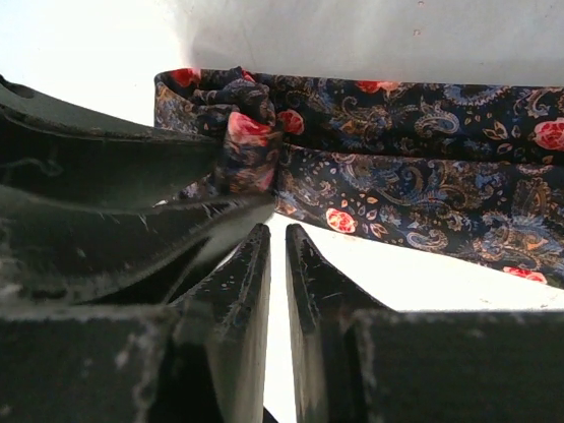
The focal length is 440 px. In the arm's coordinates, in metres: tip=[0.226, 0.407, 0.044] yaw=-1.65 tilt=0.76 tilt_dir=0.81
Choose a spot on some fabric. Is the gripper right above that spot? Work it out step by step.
Fabric: at (533, 181)
Where the gripper would land: (314, 203)
Error right in the picture ≈ 0.069 m
Error up in the picture ≈ 0.028 m
Picture right, in the arm's axes = (cos(yaw), sin(yaw)) = (cos(-1.65), sin(-1.65)) = (-0.079, -0.997)
Picture up, in the arm's axes = (-sin(yaw), cos(yaw)) = (0.997, -0.079)
Move = error right × picture right + error up × picture up = 0.069 × (-0.079, -0.997) + 0.028 × (0.997, -0.079) = (0.022, -0.071) m
Goal = tip + move = (0.226, 0.407) + (0.022, -0.071) = (0.248, 0.336) m
Distance to move = √(0.022² + (-0.071)²) = 0.074 m
Lined up (within 0.02 m)? 0.074 ≥ 0.02, so no
